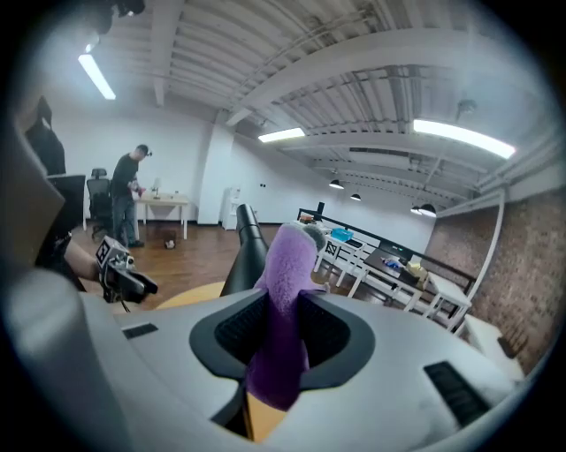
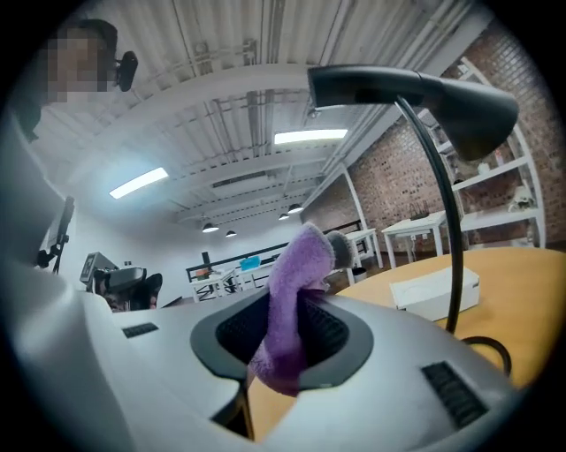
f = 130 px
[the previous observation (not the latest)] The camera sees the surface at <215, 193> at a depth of 3.09 m.
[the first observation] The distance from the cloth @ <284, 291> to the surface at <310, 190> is 5.80 m.
